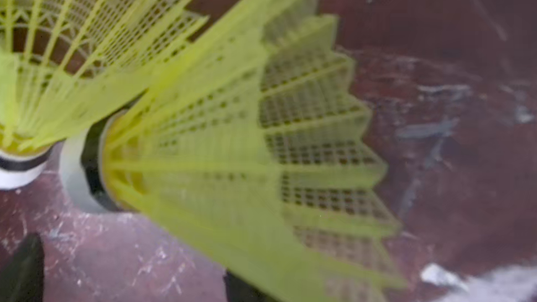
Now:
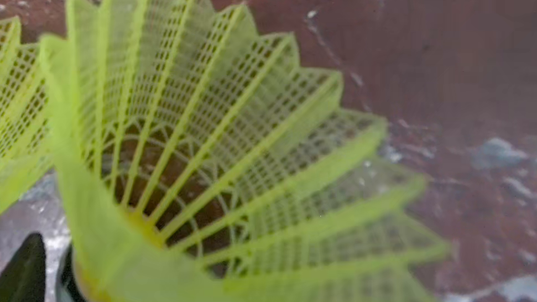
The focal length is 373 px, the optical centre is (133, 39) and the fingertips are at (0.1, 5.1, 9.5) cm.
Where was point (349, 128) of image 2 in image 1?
[479, 82]
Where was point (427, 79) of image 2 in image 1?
out of view
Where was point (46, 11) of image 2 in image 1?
out of view
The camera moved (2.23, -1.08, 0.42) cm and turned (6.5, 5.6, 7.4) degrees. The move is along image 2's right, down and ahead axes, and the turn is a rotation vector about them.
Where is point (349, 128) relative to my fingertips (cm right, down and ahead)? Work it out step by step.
In image 1: (479, 82)
Lens distortion: small
With the camera's turn undone = (479, 82) rotated by (-6.5, -5.6, -7.4) degrees = (425, 80)
Parallax in x = 425 − 349 = 76 px
Pixels from centre = 425 − 133 = 292 px
Depth = (focal length × move right − pixels from centre × move ahead) ÷ parallax = (373 × 2.23 − 292 × 0.42) ÷ 76 = (831.79 − 122.64) ÷ 76 = 709.15 ÷ 76 = 9.3 cm
Right of the camera = (x − centre x) × depth ÷ focal length = (349 − 133) × 9.3 ÷ 373 = 5.4 cm
Down from the camera = (y − centre y) × depth ÷ focal length = (128 − 39) × 9.3 ÷ 373 = 2.2 cm
Offset = (right, down, depth) − fingertips = (5.4, 2.2, 9.3) − (0.1, 5.1, 9.5) = (5.3, -2.9, -0.2) cm
Between the fingers? no
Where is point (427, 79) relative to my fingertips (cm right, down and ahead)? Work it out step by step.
In image 1: out of view, so can't triangulate
Depth ≈ 8.9 cm
Right of the camera = (x − centre x) × depth ÷ focal length = (427 − 133) × 8.9 ÷ 373 = 7.0 cm
Down from the camera = (y − centre y) × depth ÷ focal length = (79 − 39) × 8.9 ÷ 373 = 1.0 cm
Offset = (right, down, depth) − fingertips = (7.0, 1.0, 8.9) − (0.1, 5.1, 9.5) = (6.9, -4.1, -0.6) cm
Between the fingers? no
